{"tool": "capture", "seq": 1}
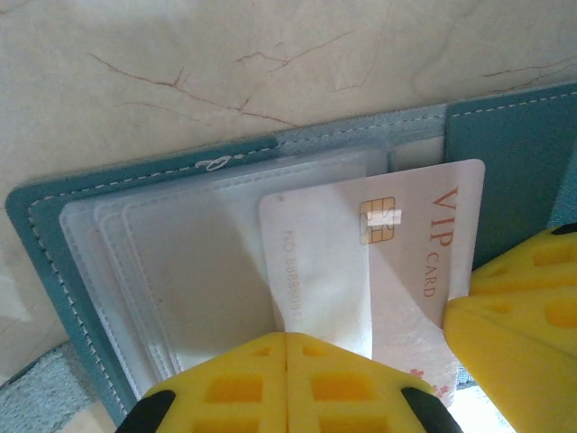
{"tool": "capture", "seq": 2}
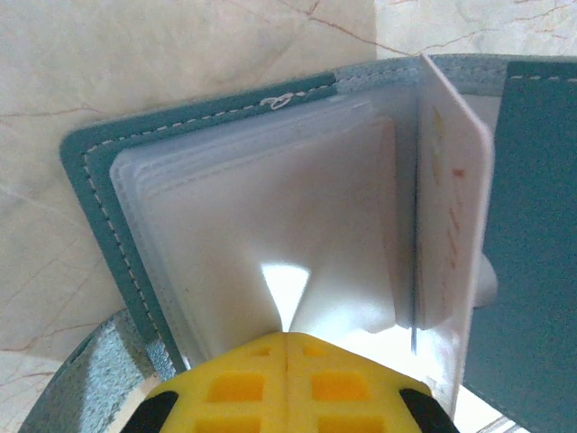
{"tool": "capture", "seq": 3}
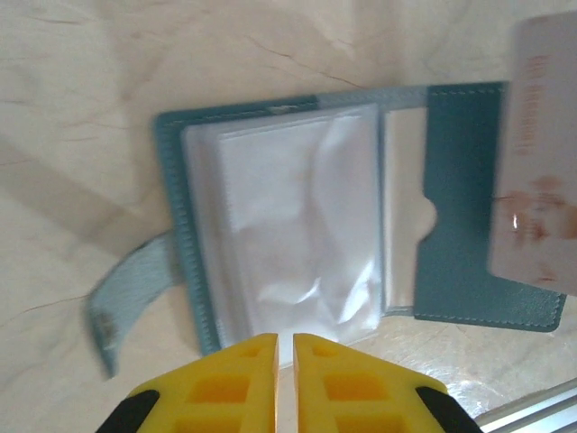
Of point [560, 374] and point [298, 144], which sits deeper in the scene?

point [560, 374]

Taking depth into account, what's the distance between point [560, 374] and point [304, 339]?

25.4 cm

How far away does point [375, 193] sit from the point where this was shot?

13.9 cm

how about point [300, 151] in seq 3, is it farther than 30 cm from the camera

no

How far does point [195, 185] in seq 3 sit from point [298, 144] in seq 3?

3.8 cm

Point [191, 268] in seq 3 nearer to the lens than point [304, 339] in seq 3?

no

